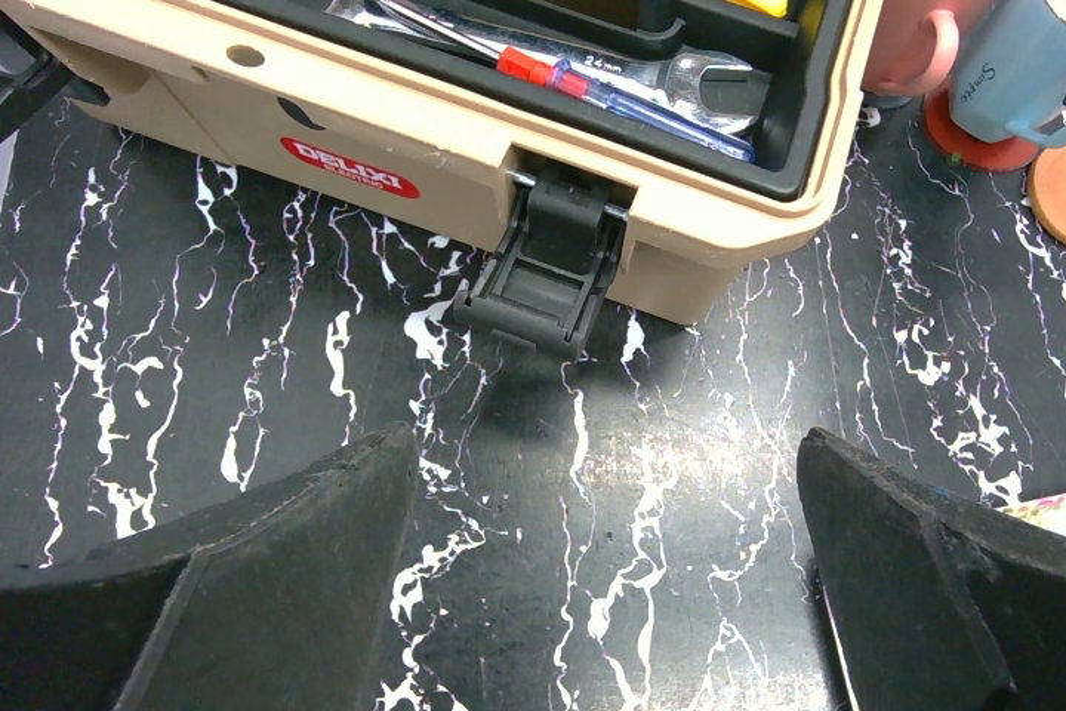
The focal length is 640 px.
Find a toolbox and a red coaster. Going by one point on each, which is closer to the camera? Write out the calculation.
Toolbox: pixel (612, 214), depth ≈ 24.7 cm
Red coaster: pixel (1004, 156), depth ≈ 45.4 cm
Comparison: 24.7 < 45.4
Closer to the camera: toolbox
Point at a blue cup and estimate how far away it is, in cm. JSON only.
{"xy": [1040, 37], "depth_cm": 36.3}
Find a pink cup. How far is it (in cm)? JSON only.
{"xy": [900, 45], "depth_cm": 39.6}
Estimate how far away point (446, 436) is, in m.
0.37
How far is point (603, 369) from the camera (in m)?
0.39
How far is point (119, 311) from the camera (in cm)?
37.6
